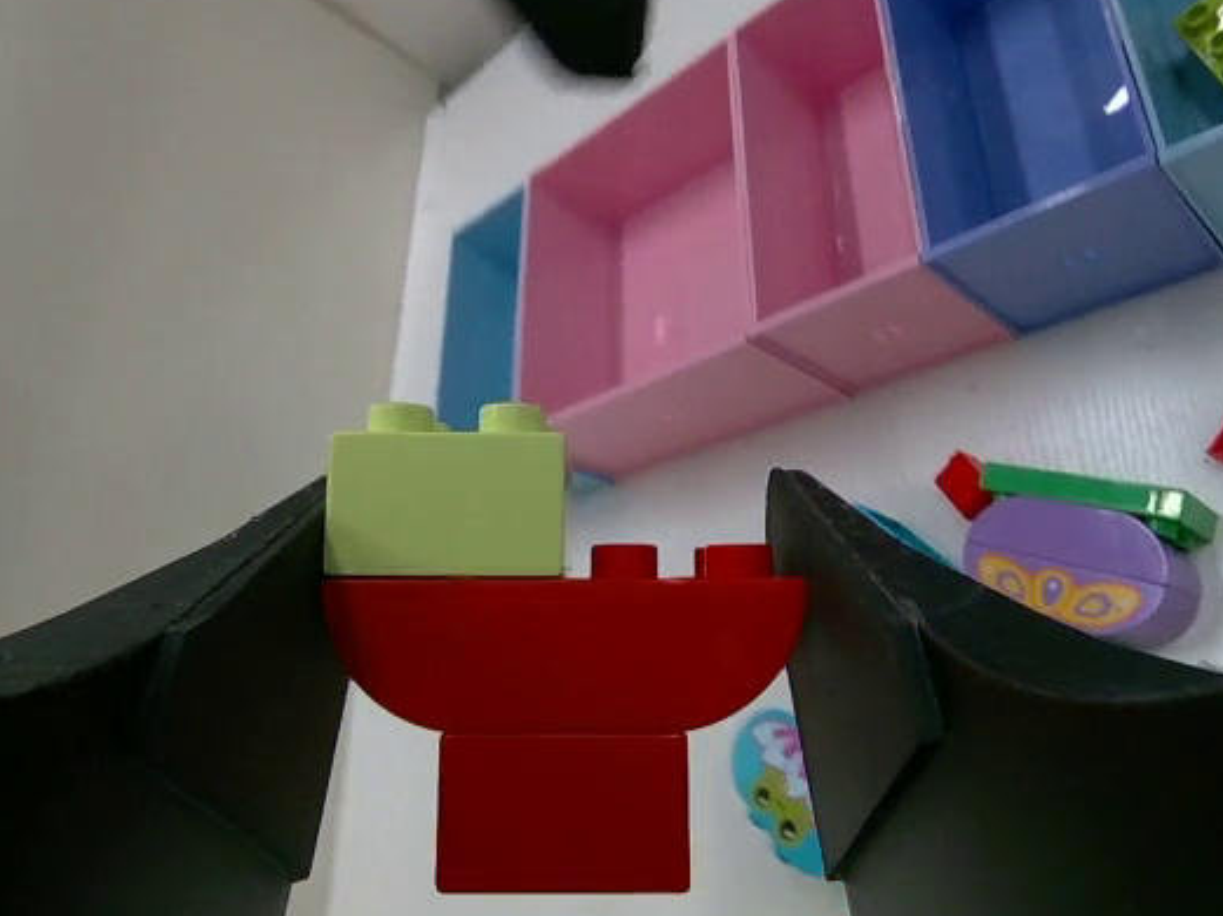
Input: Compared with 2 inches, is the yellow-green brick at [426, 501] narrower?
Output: yes
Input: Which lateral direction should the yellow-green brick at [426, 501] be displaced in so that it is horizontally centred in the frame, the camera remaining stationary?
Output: right
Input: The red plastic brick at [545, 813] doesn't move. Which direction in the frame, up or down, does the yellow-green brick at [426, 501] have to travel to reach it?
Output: down
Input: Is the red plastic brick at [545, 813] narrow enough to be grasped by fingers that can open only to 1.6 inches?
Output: yes
